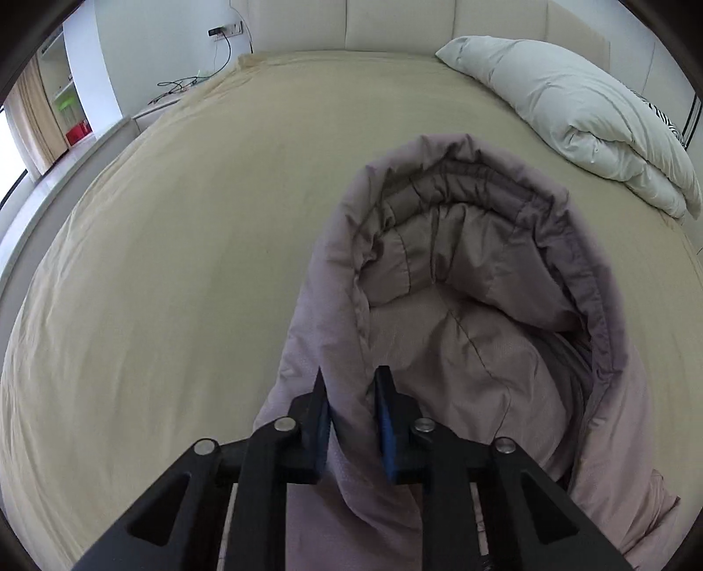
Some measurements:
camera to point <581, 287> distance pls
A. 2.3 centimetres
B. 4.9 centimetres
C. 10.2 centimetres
C. 10.2 centimetres
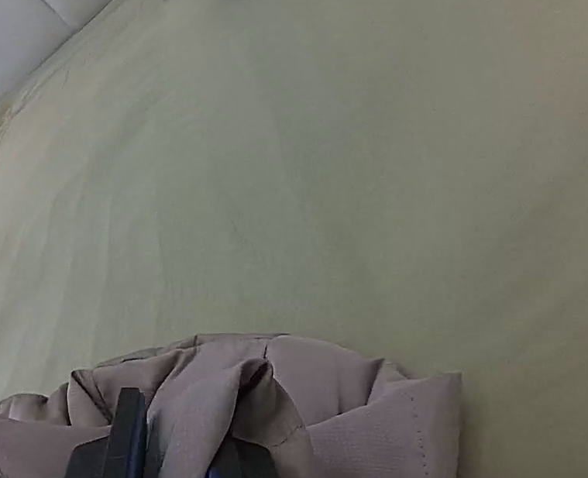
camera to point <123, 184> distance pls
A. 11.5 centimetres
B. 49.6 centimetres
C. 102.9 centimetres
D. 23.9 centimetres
B. 49.6 centimetres
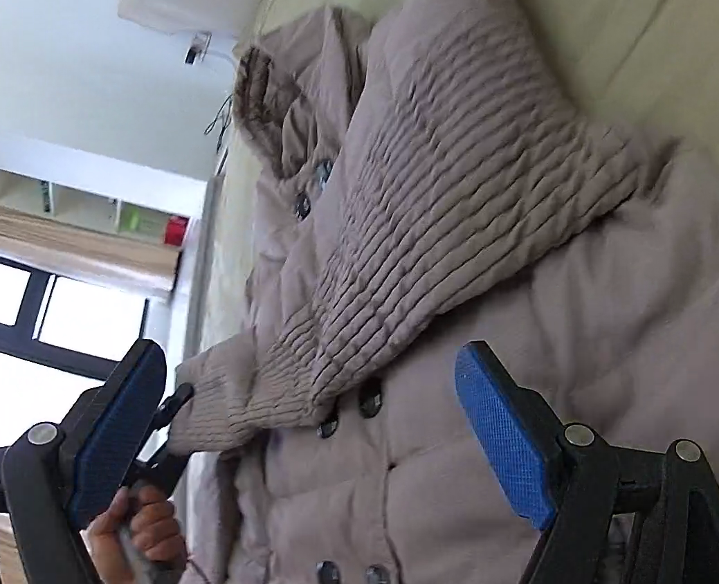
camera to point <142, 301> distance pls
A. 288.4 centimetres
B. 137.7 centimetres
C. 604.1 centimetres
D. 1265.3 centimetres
A. 288.4 centimetres
